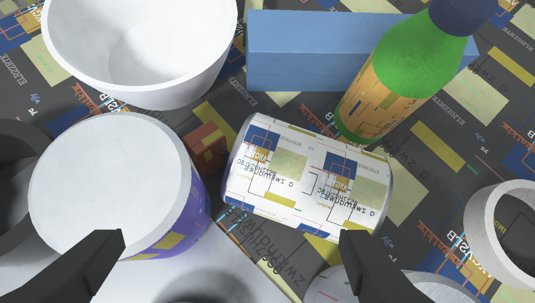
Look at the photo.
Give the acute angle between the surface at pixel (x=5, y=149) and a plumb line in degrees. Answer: Approx. 0°.
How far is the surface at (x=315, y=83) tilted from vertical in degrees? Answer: Approx. 0°.
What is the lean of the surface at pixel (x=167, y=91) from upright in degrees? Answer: Approx. 11°.
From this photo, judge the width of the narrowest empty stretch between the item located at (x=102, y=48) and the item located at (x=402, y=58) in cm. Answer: Approx. 10.5 cm.
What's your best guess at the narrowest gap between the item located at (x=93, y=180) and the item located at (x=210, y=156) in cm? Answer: Approx. 0.5 cm.
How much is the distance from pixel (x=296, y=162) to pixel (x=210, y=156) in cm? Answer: Approx. 6.9 cm.
